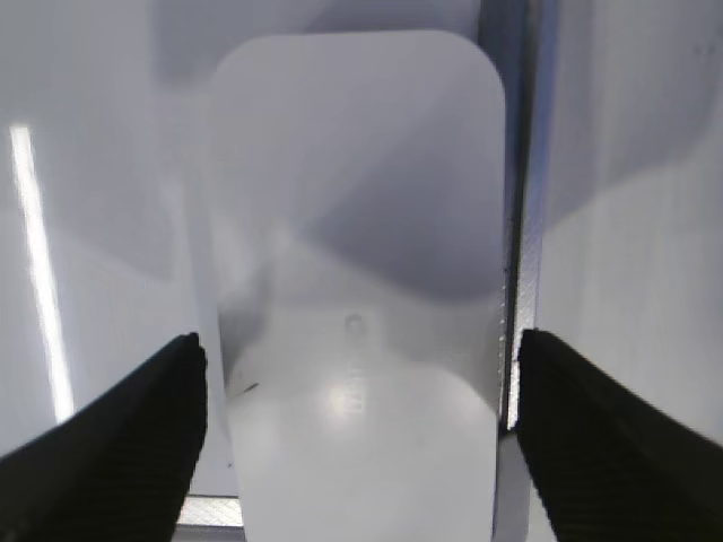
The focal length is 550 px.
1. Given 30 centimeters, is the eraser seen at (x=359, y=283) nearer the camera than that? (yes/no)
Yes
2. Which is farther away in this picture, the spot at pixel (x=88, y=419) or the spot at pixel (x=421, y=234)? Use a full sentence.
Between the spot at pixel (x=88, y=419) and the spot at pixel (x=421, y=234), the more distant from the lens is the spot at pixel (x=421, y=234).
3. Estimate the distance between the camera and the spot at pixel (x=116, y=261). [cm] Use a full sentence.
Relative to the camera, the spot at pixel (x=116, y=261) sits at a depth of 16.6 centimeters.
